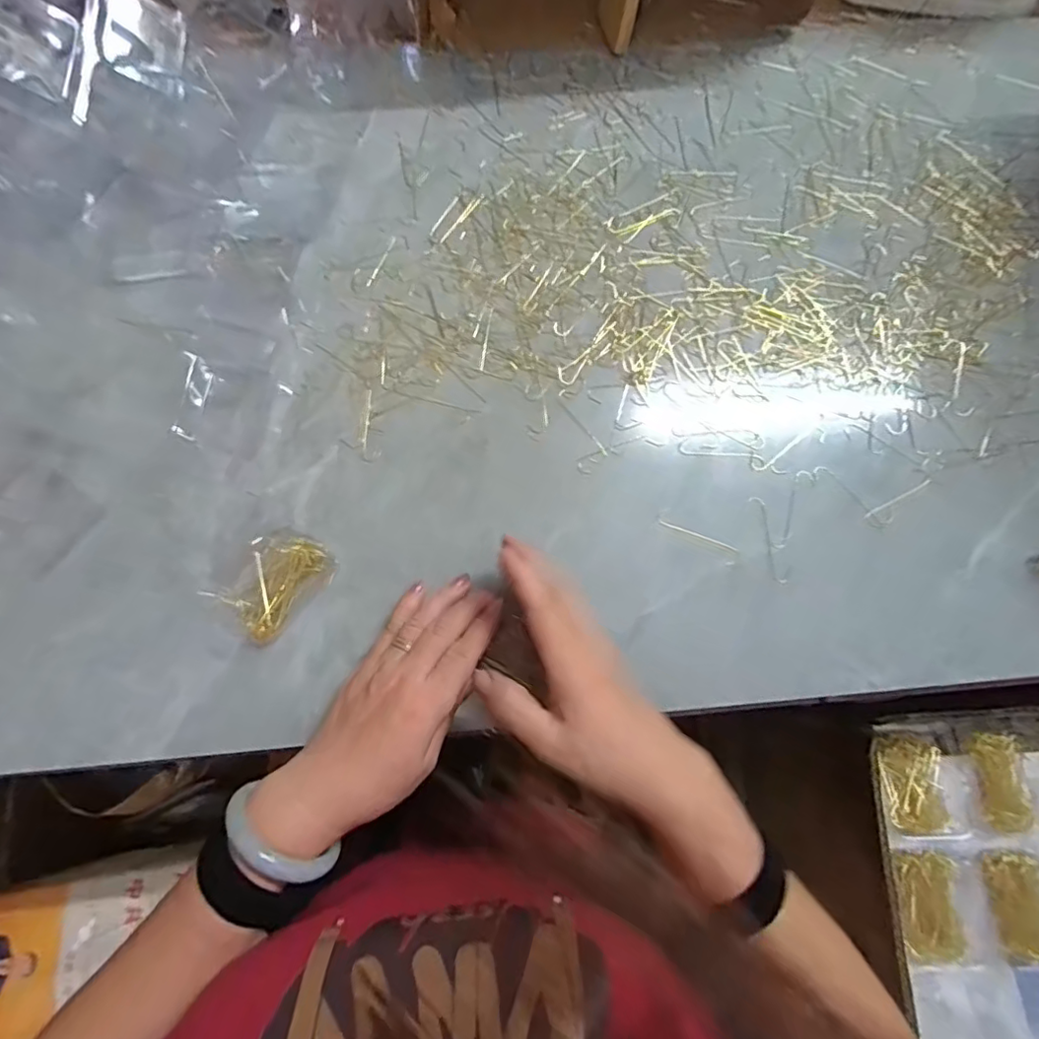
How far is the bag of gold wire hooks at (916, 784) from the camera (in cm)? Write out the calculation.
Opposite edges: (904, 733), (918, 836)
True span ≈ 8.2 cm
Apparent span = √((918 - 904)² + (836 - 733)²) = 104 px
Focal length ≈ 570 px
Distance from the camera = focal length × true span / apparent span = 570 × 8.2 / 104 = 44.9 cm
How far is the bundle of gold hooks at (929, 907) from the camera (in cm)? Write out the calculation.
Opposite edges: (918, 851), (937, 965)
True span ≈ 8.7 cm
Apparent span = √((937 - 918)² + (965 - 851)²) = 116 px
Distance from the camera = focal length × true span / apparent span = 570 × 8.7 / 116 = 42.8 cm
